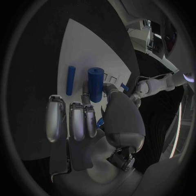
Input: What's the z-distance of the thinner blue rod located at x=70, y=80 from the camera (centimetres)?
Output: 10.2 cm
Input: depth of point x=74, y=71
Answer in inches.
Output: 3.9 in
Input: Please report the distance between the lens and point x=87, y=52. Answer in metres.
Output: 0.109 m
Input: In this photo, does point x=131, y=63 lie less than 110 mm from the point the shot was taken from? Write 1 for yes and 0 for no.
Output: 0
